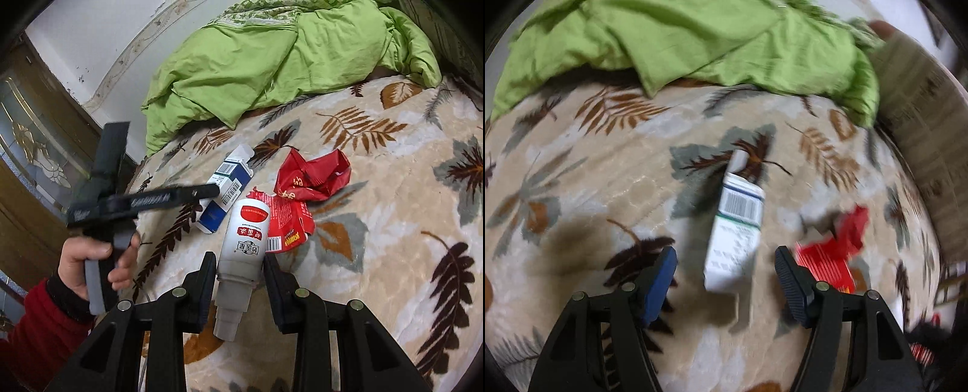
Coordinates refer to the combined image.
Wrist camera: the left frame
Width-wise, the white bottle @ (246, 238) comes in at 28 millimetres.
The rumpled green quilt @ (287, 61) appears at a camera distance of 352 millimetres.
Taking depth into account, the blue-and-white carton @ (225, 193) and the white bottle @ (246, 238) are 146 millimetres apart.
